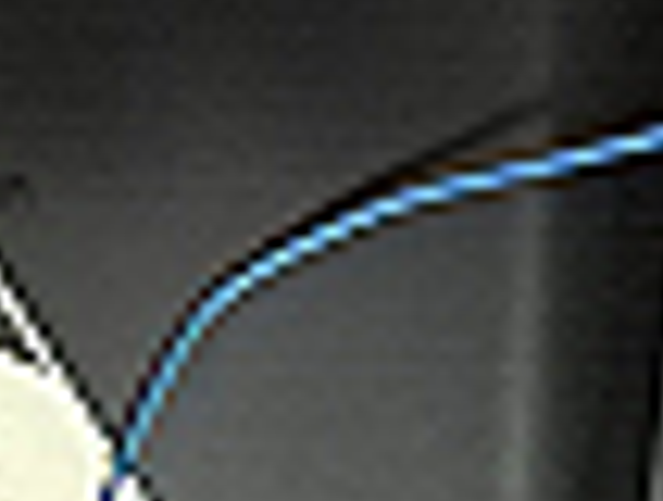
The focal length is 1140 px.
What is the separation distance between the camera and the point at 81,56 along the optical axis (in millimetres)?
305

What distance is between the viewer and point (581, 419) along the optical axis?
31.9cm

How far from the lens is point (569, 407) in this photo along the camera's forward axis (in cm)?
32.1

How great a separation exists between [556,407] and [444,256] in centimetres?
5.5

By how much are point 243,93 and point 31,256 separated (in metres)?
0.068

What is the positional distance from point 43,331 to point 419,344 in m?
0.099

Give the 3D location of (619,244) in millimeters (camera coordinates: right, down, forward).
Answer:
(80, -2, 308)

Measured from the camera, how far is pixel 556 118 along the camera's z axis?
1.054ft

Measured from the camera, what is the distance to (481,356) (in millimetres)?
324

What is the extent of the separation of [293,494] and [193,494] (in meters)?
0.027

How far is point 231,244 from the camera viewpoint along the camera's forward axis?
313 millimetres

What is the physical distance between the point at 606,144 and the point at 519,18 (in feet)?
0.173

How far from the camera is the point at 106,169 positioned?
1.006 ft

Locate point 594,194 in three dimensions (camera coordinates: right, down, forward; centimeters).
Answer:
(7.4, -1.6, 31.2)

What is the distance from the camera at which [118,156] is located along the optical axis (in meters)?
0.307

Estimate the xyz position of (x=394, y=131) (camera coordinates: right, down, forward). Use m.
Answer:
(0.018, -0.033, 0.317)

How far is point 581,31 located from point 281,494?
156mm

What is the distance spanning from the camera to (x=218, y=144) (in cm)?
31.1
